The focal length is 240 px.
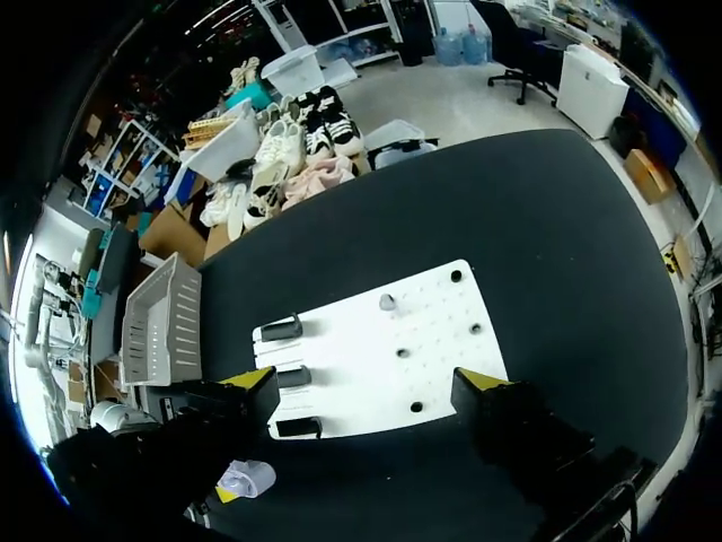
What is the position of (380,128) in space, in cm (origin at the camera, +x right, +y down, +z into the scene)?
(10.4, -109.5, 142.0)

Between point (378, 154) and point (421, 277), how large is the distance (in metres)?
1.051

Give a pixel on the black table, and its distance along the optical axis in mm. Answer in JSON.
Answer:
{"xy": [543, 248], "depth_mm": 233}

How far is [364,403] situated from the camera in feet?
0.782

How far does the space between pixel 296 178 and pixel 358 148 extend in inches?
8.94

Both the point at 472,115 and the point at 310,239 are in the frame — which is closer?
the point at 310,239

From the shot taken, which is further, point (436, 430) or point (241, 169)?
point (241, 169)

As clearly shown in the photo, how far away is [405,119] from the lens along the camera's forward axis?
57.49 inches

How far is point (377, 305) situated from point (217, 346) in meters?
0.288

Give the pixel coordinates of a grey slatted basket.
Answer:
[165, 326]

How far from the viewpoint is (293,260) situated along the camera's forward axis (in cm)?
33.7

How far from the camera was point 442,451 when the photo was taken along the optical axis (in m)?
0.202

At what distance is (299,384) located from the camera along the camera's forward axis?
251mm

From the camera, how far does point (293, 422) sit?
23.2 centimetres

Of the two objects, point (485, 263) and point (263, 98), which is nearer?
point (485, 263)

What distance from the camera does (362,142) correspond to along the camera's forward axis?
2.332 feet

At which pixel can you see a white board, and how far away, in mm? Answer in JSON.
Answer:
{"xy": [371, 339], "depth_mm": 259}

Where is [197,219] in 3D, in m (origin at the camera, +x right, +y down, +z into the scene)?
(-1.189, -0.452, 1.338)

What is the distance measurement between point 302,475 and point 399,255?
0.321 meters

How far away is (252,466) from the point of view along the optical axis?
0.121 m
